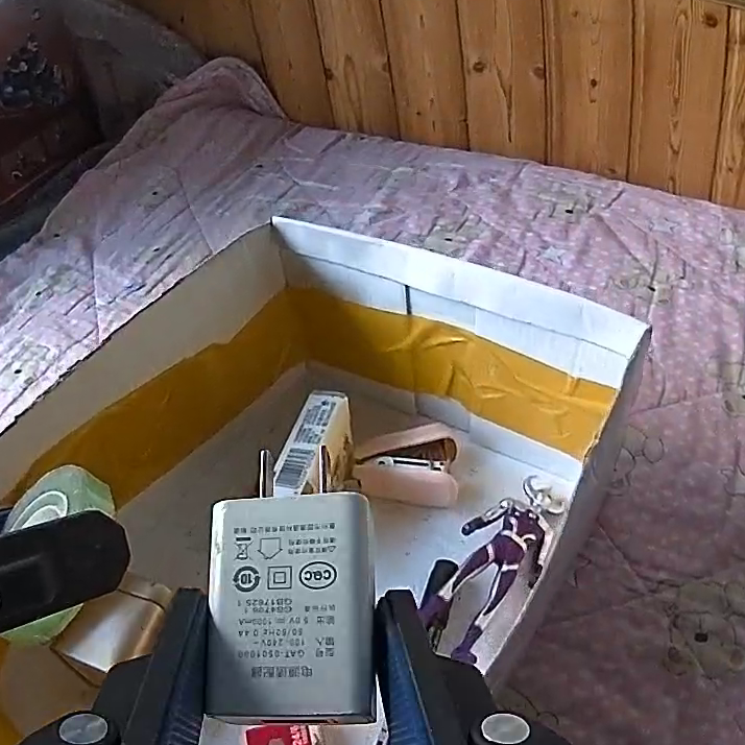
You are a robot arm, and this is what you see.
From this vantage point, how far off is the grey plug charger @ [292, 610]?
1: 11.0 cm
2: 23.7 cm
Answer: 1
From this vantage point, how far off is the box @ [458, 303]?
1: 30.9 cm
2: 3.8 cm
3: 7.6 cm
4: 15.3 cm
Answer: 1
Before I do anything, I need to know how wide the grey plug charger @ [292, 610] is.
1: 4.2 cm
2: 6.0 cm
3: 2.9 cm
Answer: 3
